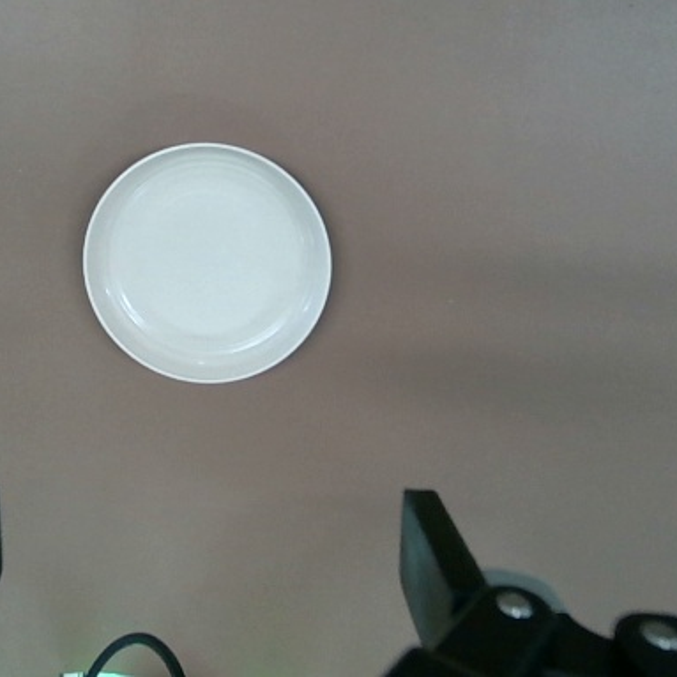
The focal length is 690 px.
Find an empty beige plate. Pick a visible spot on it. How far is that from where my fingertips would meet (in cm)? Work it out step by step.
Where the fingertips would meet: pixel (206, 504), depth ≈ 16.4 cm
Empty beige plate: pixel (207, 262), depth ≈ 56.7 cm
Ahead = object depth − fingertip depth = 56.7 − 16.4 = 40.3 cm
Right of the fingertips ≈ -2.6 cm
Down from the fingertips ≈ -5.4 cm
Distance = √(ahead² + right² + down²) = √(40.3² + (-2.6)² + (-5.4)²) = 40.7 cm
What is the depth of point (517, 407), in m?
0.596
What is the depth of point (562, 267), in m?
0.566
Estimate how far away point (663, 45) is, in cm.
52.3
